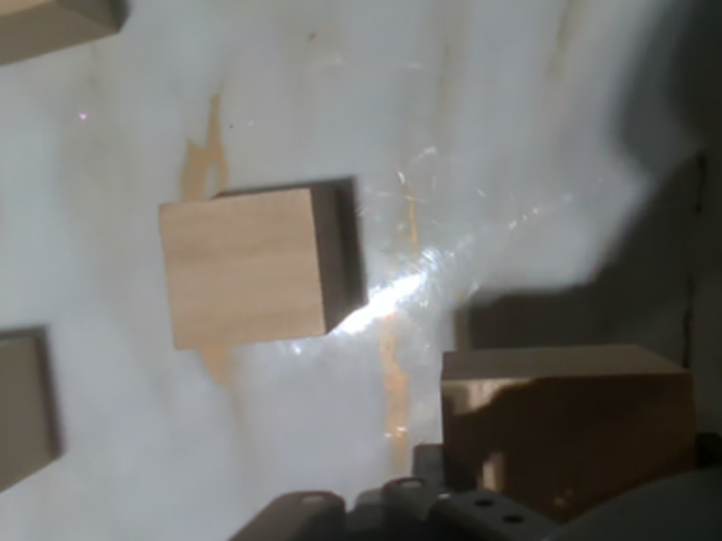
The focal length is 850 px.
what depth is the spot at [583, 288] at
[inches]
12.1 inches
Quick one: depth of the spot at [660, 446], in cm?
16.5 centimeters
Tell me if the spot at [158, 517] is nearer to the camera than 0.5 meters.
yes
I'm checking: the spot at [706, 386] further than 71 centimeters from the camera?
no
